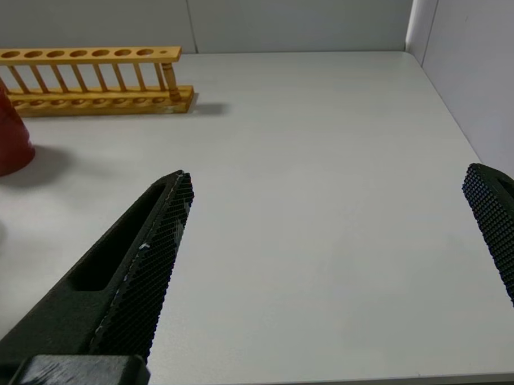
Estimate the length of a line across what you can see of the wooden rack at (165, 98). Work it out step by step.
Real span ≈ 9.9 cm
Edges: (91, 48), (92, 114)
Apparent span = sqrt((92 - 91)^2 + (114 - 48)^2) = 66 px
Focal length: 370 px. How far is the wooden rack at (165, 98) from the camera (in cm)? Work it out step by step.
Distance from the camera = focal length * real span / apparent span = 370 * 9.9 / 66 = 55.5 cm
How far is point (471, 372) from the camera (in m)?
0.296
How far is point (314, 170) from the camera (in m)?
0.483
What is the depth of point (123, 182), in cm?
45.1
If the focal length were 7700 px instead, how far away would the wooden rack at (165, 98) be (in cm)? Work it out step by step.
Distance from the camera = focal length * real span / apparent span = 7700 * 9.9 / 66 = 1155.0 cm
